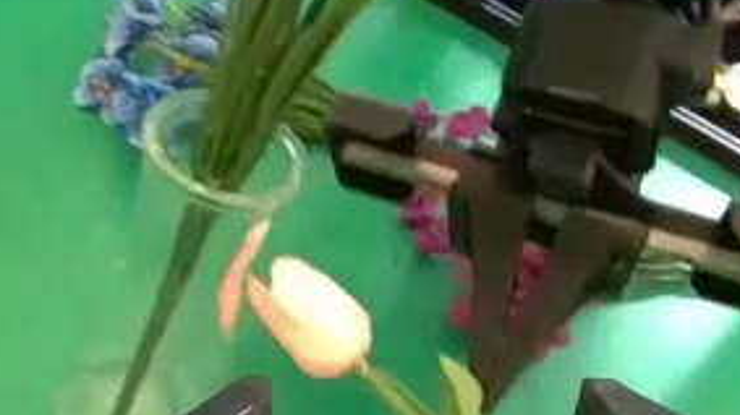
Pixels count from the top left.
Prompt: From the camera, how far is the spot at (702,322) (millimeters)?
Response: 522 millimeters

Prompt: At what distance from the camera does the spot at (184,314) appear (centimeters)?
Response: 26.3 centimeters

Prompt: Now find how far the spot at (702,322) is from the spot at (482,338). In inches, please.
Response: 10.6 inches

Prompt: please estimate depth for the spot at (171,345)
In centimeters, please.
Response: 27.5 centimeters

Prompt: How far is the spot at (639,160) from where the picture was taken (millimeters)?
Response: 306 millimeters

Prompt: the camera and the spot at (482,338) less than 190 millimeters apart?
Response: No

